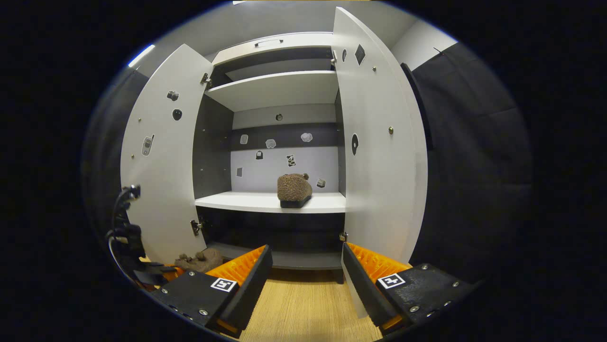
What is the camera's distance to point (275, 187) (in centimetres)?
67.2

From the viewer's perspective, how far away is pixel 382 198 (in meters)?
0.159

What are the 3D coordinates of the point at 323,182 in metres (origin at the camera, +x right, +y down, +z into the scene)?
(0.083, 0.038, 0.657)

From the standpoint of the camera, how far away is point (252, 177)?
676mm

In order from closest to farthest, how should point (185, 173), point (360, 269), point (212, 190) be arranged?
point (360, 269) → point (185, 173) → point (212, 190)

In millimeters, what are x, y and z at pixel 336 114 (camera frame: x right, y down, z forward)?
(140, -295, 590)

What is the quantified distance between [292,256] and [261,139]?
56.3cm

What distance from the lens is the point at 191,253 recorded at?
325 millimetres

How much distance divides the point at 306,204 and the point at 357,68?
0.386 metres

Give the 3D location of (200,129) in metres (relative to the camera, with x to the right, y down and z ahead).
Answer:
(-0.377, -0.187, 0.429)

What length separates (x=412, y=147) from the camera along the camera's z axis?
0.099m

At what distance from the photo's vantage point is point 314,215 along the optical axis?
63.7 centimetres

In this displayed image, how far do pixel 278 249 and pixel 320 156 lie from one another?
0.455 m

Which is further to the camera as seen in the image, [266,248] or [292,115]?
[292,115]

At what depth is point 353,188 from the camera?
295mm

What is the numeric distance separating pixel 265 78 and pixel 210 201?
0.500 m

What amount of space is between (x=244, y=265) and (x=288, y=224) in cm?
57.2

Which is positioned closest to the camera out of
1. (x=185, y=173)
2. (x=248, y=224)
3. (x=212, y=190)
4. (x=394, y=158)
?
(x=394, y=158)

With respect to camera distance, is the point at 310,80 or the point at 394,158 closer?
the point at 394,158

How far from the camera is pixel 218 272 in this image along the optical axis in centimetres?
7.5

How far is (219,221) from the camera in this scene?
0.531 meters

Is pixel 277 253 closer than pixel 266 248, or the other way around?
pixel 266 248

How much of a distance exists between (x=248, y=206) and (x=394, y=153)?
0.368 metres
